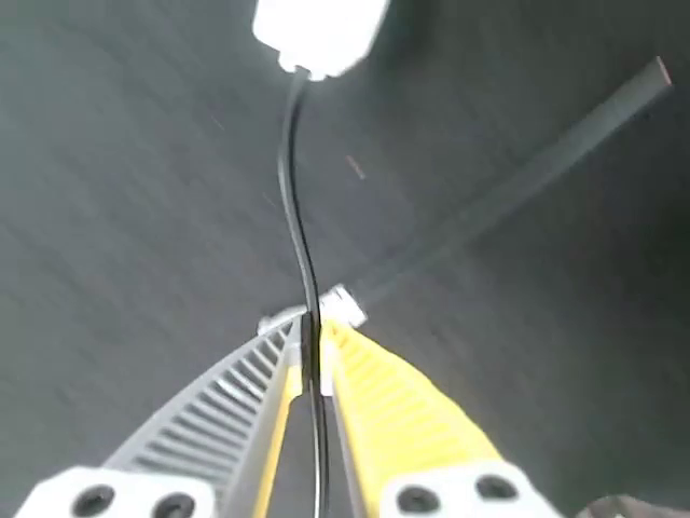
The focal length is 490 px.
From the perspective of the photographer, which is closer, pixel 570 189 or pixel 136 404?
pixel 570 189

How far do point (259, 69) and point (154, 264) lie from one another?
0.283ft

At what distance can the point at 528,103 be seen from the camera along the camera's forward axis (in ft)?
0.553

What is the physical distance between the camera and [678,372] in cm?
21.9

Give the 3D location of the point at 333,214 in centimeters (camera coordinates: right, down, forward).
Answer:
(0.0, -1.4, 18.6)

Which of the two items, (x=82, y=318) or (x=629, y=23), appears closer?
(x=629, y=23)

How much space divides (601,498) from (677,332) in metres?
0.103

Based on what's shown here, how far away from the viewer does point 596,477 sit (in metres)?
0.247

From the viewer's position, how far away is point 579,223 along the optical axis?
188mm

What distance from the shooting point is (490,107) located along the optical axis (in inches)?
6.65

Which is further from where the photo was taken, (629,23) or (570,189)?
(570,189)

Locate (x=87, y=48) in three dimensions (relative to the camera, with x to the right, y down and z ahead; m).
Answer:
(-0.080, -0.067, 0.161)

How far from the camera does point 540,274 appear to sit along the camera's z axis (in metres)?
0.197

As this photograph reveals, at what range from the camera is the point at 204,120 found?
0.171 meters

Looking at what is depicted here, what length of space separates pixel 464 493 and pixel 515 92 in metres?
0.137

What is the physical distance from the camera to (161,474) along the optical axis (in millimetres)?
79

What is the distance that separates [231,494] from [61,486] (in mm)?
25
